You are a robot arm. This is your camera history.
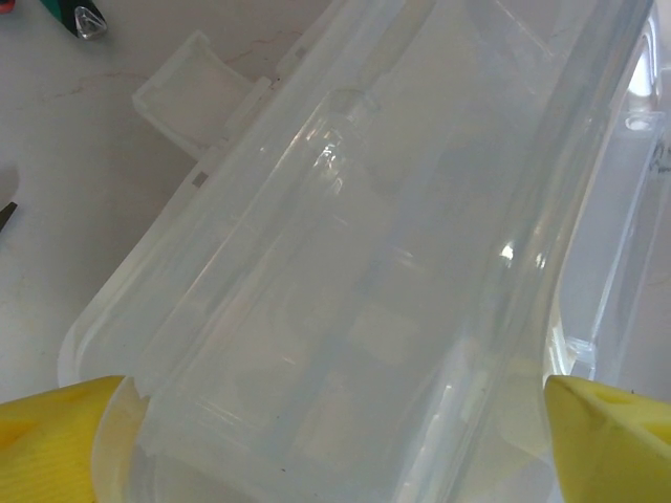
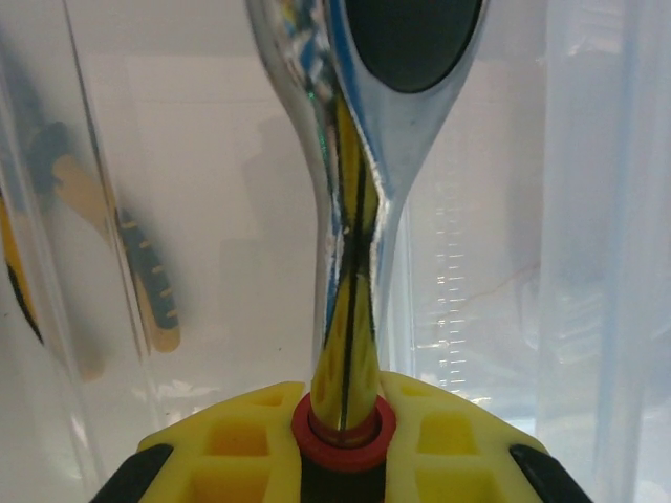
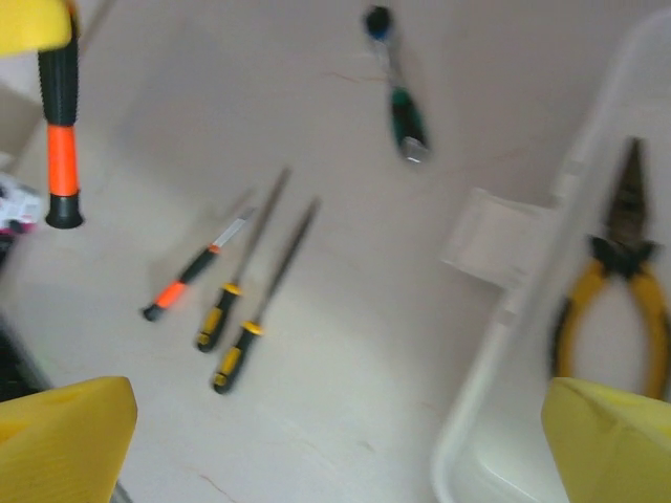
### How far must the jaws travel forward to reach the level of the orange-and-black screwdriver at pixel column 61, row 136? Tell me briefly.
11 cm more.

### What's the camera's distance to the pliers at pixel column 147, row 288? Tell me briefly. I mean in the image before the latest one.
Close to 17 cm.

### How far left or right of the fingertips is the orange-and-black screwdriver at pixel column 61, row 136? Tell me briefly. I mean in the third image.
Should be 12 cm to the left.

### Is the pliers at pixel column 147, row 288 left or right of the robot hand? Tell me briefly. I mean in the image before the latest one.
The answer is left.

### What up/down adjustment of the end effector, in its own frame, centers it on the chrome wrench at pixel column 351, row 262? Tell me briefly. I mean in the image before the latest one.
Moving 4 cm up aligns it.

